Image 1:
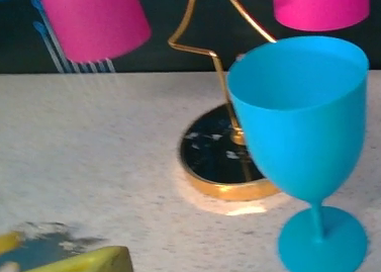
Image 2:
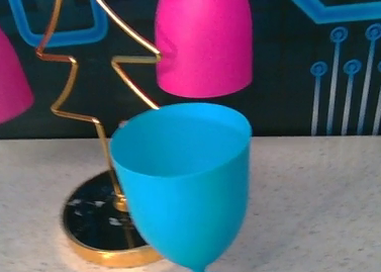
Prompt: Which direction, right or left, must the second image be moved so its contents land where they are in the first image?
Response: right

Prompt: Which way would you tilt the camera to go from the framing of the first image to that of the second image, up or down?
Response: up

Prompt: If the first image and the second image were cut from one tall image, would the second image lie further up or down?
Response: up

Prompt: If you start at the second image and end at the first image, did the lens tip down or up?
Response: down

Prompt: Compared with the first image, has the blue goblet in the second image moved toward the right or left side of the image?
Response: left

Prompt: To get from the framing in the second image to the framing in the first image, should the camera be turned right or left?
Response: left

